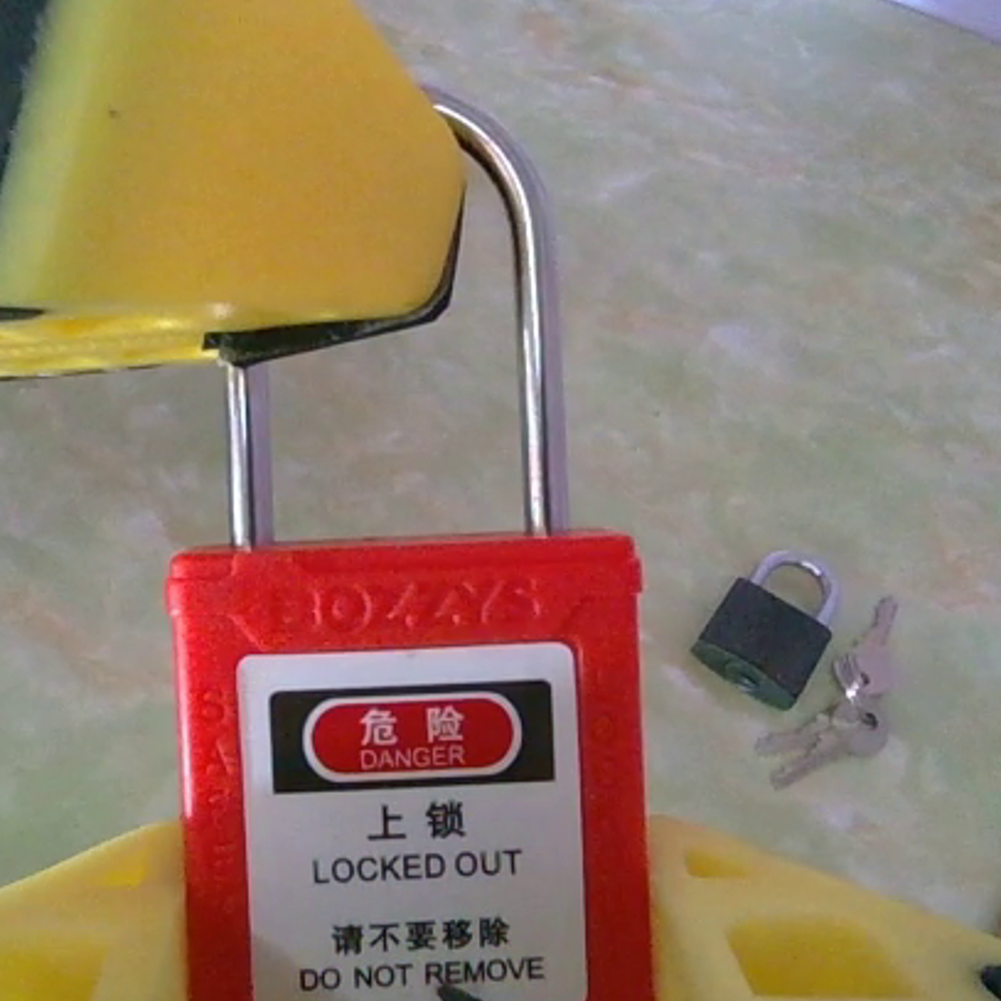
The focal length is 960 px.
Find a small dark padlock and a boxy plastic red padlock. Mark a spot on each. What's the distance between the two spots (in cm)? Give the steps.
Small dark padlock: at (763, 643), depth ≈ 27.7 cm
Boxy plastic red padlock: at (411, 756), depth ≈ 7.5 cm
Gap in the image plane ≈ 10.7 cm
Depth gap = 27.7 - 7.5 = 20.2 cm
Straight-line distance = √(gap in the image plane² + depth gap²) = √(10.7² + 20.2²) = 22.9 cm
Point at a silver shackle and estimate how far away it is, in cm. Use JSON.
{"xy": [483, 138], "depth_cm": 8.5}
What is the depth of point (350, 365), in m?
0.35
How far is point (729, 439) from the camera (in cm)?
33.7
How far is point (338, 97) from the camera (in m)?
0.07
